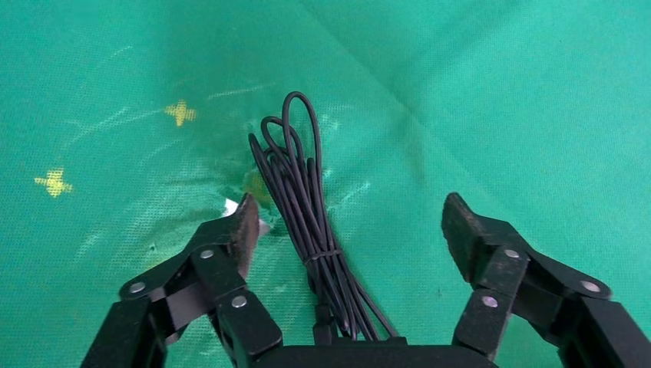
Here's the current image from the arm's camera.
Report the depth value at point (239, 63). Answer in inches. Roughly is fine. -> 8
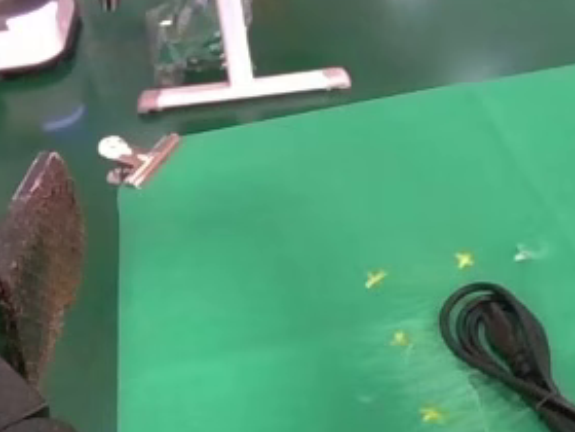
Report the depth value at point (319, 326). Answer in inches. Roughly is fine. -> 24
